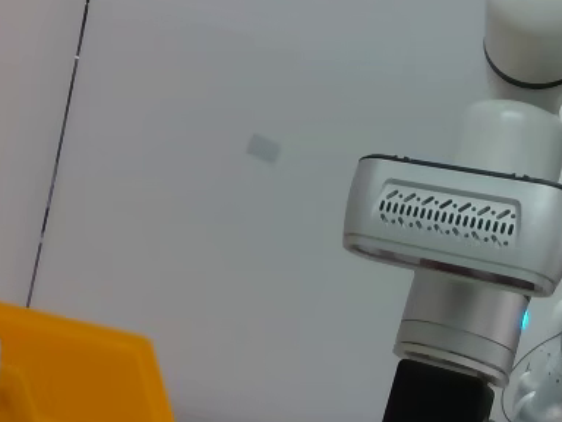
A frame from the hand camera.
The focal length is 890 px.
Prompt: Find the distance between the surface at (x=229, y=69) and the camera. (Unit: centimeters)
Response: 83.4

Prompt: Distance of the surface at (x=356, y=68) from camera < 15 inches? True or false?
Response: false

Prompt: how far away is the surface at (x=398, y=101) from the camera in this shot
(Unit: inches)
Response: 31.8

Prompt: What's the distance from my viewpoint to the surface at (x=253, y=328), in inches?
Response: 32.4

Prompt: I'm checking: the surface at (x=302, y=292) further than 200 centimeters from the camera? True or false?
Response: false

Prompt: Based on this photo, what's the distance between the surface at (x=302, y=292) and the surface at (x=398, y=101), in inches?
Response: 7.7

